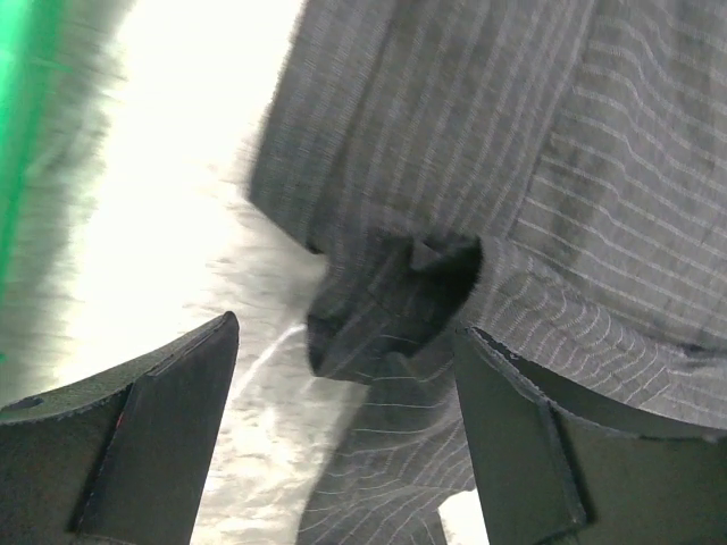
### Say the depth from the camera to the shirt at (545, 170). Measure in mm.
224

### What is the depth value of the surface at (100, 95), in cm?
18.0

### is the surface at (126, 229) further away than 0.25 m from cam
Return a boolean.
false

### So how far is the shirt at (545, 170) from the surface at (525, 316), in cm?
7.8

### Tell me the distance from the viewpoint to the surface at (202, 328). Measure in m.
0.130

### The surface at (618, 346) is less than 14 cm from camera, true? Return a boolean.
false

